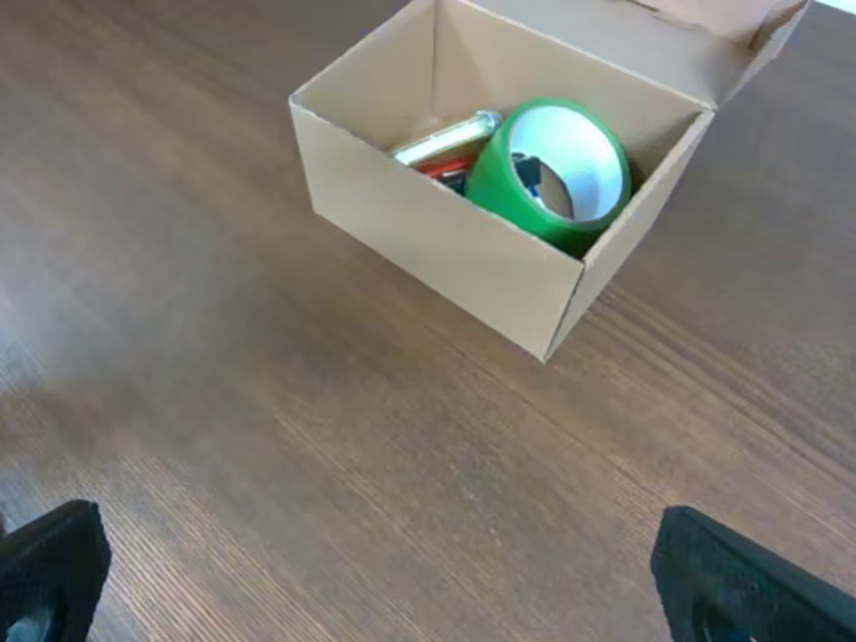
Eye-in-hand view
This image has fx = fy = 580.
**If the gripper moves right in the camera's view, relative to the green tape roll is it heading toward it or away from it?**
toward it

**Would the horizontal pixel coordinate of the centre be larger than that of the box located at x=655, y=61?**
no

